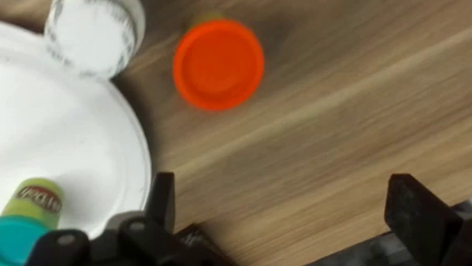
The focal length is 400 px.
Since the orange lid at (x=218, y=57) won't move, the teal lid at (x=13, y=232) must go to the right in the image to meet it.
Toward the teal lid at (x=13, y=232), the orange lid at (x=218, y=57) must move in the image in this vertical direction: down.
